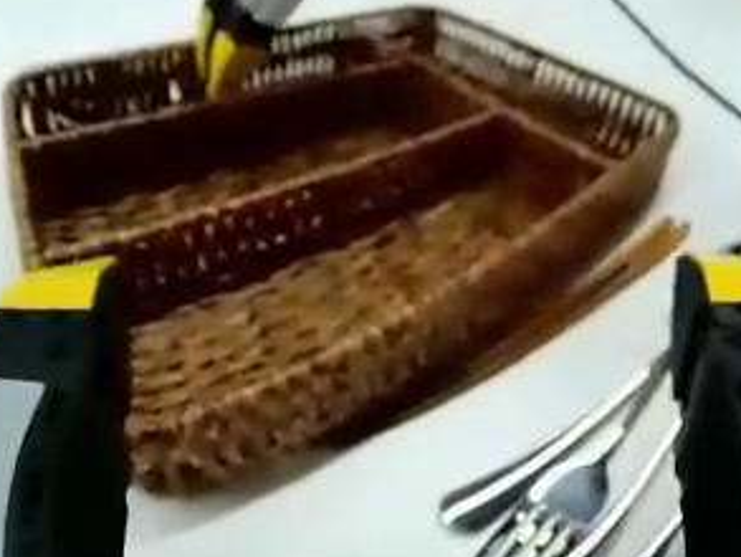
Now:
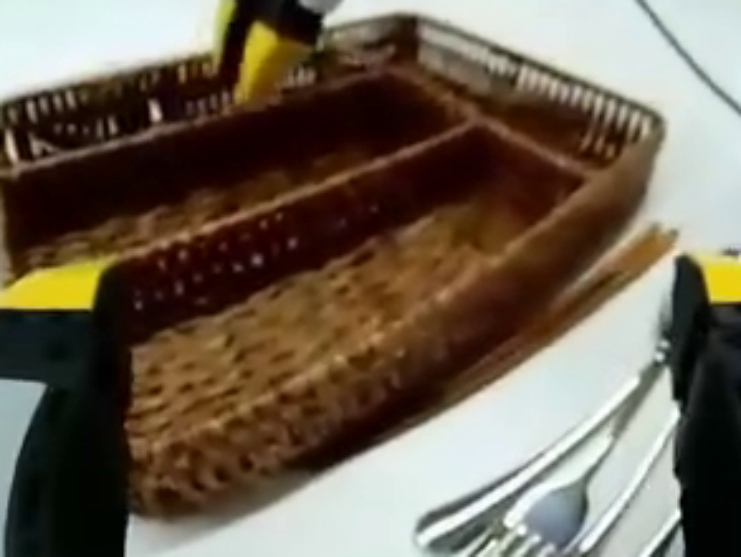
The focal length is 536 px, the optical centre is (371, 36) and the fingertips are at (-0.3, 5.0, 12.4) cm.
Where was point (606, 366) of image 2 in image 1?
[619, 355]
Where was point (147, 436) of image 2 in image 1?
[168, 412]
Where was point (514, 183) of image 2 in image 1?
[531, 173]
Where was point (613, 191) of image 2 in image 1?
[628, 183]
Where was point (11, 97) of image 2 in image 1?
[29, 71]
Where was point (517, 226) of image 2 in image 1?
[535, 213]
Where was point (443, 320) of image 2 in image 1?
[470, 297]
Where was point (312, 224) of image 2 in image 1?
[336, 203]
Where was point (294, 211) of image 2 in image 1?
[320, 189]
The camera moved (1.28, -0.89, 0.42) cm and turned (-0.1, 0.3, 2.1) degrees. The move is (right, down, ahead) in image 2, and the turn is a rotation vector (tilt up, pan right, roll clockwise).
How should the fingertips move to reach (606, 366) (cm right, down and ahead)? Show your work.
Same point in image 1: (619, 355)
Lens distortion: too large to triangulate
Estimated depth ≈ 18.4 cm
Right of the camera ≈ 10.2 cm
Down from the camera ≈ 14.3 cm
From the fingertips = (right, down, depth) - fingertips = (10.2, 14.3, 18.4) - (-0.3, 5.0, 12.4) = (10.5, 9.3, 6.0) cm
Between the fingers? no
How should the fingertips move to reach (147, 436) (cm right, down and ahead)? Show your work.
Same point in image 1: (168, 412)
Lens distortion: too large to triangulate
Estimated depth ≈ 13.8 cm
Right of the camera ≈ -8.0 cm
Down from the camera ≈ 14.2 cm
From the fingertips = (right, down, depth) - fingertips = (-8.0, 14.2, 13.8) - (-0.3, 5.0, 12.4) = (-7.7, 9.2, 1.4) cm
Between the fingers? no
